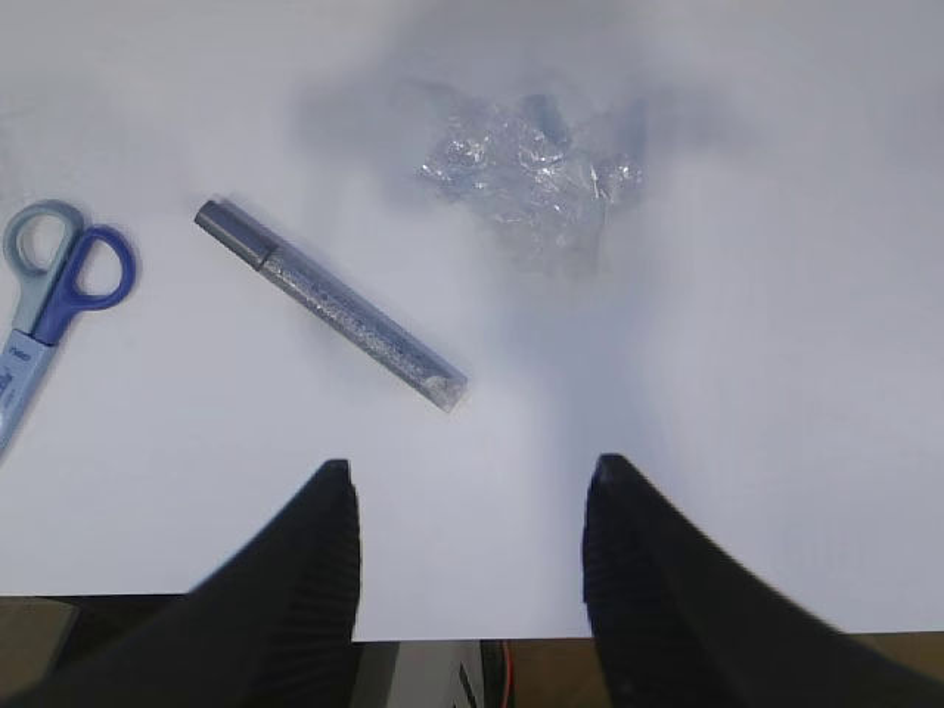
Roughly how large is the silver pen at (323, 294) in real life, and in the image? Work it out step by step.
Physical size ≈ 13.0 cm
Endpoints: (204, 206), (461, 397)
Apparent size = sqrt((461 - 204)^2 + (397 - 206)^2) = 320 px
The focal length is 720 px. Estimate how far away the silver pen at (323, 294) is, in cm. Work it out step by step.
Distance from the camera = focal length * physical size / apparent size = 720 * 13.0 / 320 = 29.2 cm
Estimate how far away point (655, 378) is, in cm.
31.0
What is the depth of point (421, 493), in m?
0.320
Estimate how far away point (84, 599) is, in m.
0.336
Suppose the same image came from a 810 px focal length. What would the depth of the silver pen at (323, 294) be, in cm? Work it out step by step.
Distance from the camera = focal length * physical size / apparent size = 810 * 13.0 / 320 = 32.9 cm
